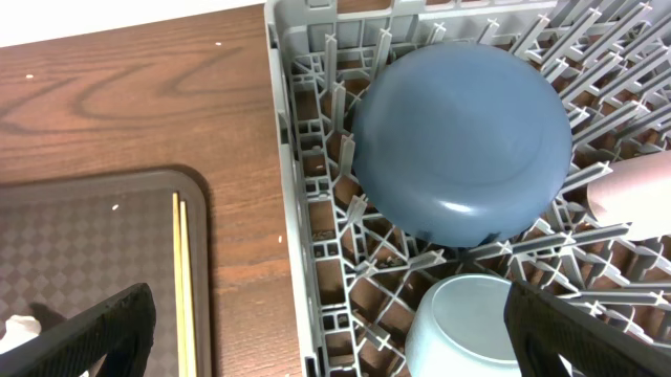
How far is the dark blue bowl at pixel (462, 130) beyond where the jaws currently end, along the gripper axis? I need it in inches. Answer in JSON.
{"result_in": 8.0}
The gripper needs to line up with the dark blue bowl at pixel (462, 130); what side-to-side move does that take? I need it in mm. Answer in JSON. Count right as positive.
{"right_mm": 106}
